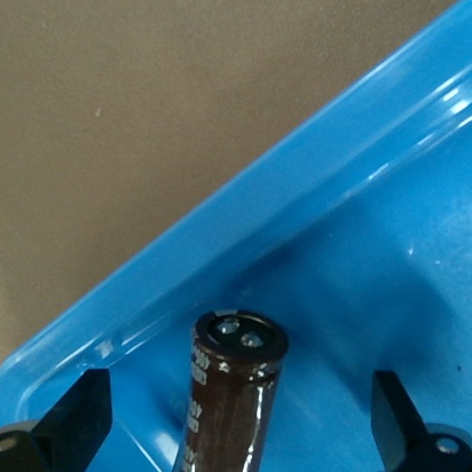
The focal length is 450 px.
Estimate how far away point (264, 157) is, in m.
0.106
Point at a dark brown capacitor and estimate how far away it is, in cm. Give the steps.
Location: (230, 417)
Opposite edges: (189, 401), (270, 412)
Size in pixels = sqrt((270 - 189)^2 + (412 - 401)^2) = 82 px
Real size ≈ 2.5 cm
Distance = focal length * real size / size in pixels = 450 * 2.5 / 82 = 13.7 cm
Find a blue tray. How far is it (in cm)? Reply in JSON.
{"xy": [359, 166], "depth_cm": 10.8}
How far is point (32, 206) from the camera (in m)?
0.162
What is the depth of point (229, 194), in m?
0.109
